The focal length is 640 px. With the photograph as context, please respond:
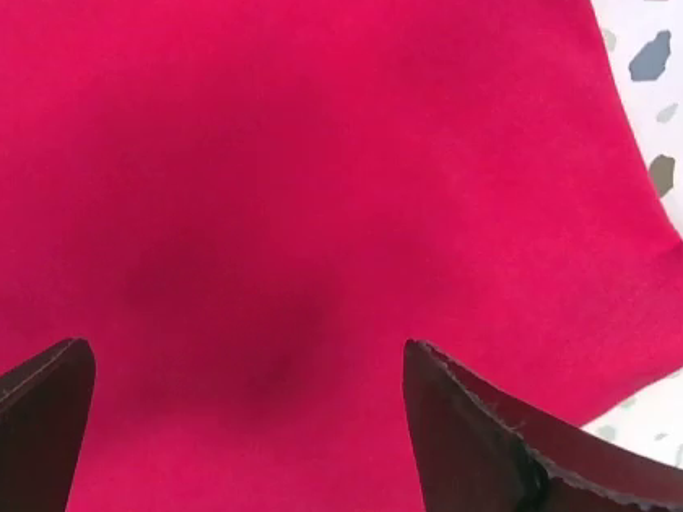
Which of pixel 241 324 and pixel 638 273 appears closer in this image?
pixel 241 324

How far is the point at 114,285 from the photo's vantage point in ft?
0.61

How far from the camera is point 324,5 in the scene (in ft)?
0.58

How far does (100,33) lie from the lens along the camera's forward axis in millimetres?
167

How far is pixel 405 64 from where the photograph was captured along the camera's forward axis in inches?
7.43

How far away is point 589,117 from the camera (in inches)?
8.16

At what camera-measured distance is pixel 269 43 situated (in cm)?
17.8

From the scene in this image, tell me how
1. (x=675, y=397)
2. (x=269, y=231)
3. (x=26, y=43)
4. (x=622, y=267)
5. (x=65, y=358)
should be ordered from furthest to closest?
1. (x=675, y=397)
2. (x=622, y=267)
3. (x=269, y=231)
4. (x=26, y=43)
5. (x=65, y=358)

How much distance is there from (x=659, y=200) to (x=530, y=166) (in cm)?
4.8

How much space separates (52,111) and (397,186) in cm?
10.3

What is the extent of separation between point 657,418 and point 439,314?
0.396 feet

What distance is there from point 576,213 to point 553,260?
17mm

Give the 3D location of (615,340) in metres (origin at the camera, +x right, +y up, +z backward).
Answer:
(0.093, -0.029, -0.225)

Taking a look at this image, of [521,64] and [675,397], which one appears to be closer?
[521,64]

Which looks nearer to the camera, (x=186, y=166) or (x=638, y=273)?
(x=186, y=166)

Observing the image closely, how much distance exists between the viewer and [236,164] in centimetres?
18.5

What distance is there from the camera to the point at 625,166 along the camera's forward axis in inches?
8.41

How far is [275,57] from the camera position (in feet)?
0.59

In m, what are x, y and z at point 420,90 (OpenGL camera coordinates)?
(0.023, 0.050, -0.192)

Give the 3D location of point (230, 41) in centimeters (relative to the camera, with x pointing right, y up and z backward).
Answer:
(-3.1, 6.0, -17.5)

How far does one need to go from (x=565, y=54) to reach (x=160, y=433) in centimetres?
17.5

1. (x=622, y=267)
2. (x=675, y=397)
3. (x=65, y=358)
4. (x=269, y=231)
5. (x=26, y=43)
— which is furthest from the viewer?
(x=675, y=397)

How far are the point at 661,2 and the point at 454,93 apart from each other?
0.08 meters
